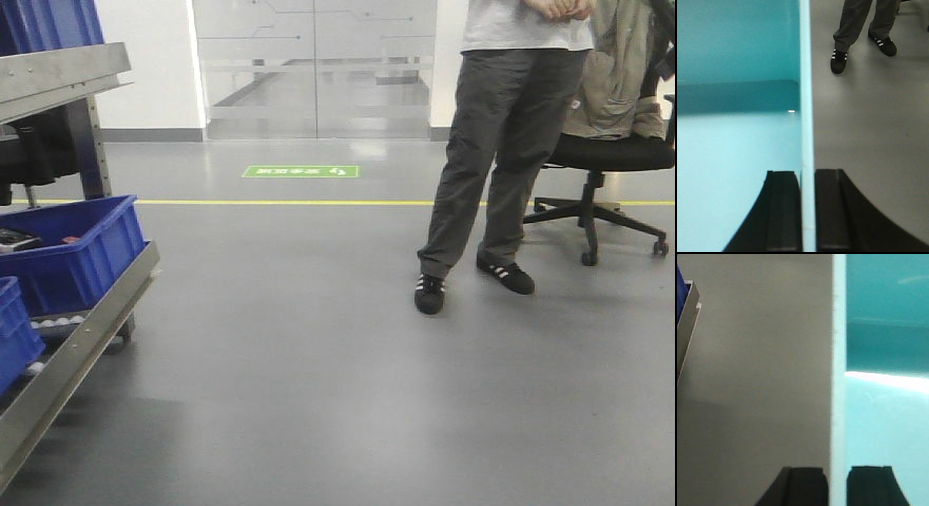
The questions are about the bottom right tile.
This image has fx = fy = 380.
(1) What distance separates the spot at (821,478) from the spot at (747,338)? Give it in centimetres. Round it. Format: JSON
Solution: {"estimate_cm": 147}
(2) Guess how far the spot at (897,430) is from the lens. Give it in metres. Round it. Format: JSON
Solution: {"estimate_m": 0.22}
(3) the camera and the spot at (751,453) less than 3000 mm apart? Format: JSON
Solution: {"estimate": true}
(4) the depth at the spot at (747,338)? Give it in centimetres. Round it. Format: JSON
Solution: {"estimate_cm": 154}
